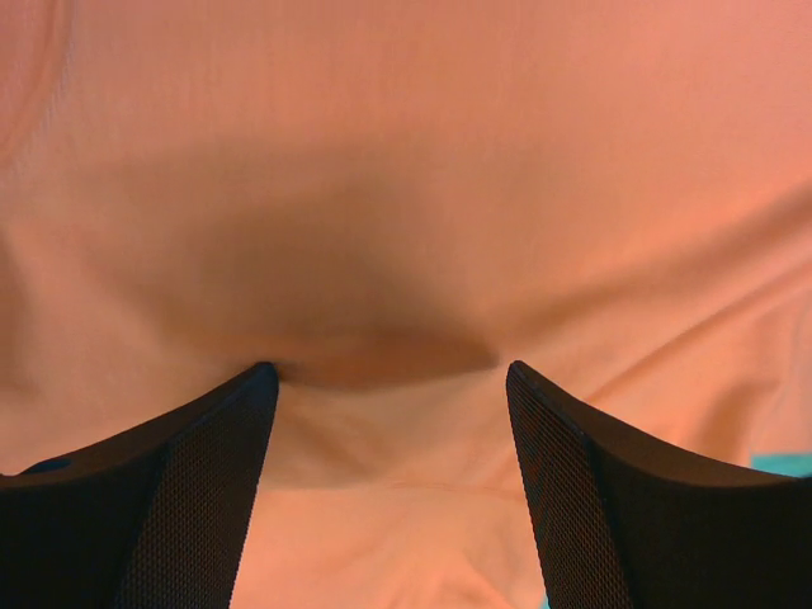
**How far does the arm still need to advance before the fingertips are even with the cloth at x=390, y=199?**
About 2.4 centimeters, forward only.

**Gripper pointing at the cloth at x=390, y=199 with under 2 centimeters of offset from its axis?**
No.

